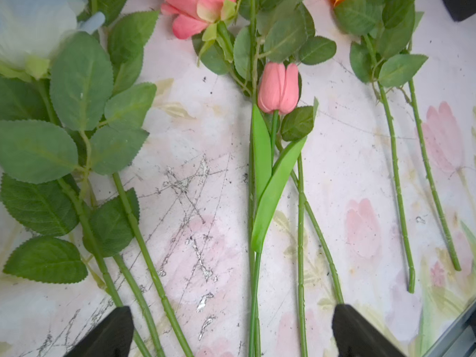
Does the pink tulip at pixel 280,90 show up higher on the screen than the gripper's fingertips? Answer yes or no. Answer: Yes.
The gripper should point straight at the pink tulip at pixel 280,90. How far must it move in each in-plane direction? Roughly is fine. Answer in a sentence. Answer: Aiming the tool tip at the pink tulip at pixel 280,90 without moving forward requires 0.04 meters to the right and 0.07 meters up.
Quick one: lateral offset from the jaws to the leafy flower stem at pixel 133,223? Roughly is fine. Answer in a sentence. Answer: The TCP must translate sideways to align with the leafy flower stem at pixel 133,223, by 0.08 meters to the left.
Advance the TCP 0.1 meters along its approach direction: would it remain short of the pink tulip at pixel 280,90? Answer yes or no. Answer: Yes.
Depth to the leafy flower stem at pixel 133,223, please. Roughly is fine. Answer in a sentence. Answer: The photo places the leafy flower stem at pixel 133,223 at a depth of 0.19 meters.
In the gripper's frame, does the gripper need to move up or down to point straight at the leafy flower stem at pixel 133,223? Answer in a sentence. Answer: For pointing at the leafy flower stem at pixel 133,223, the required vertical shift in the gripper's own frame is down.
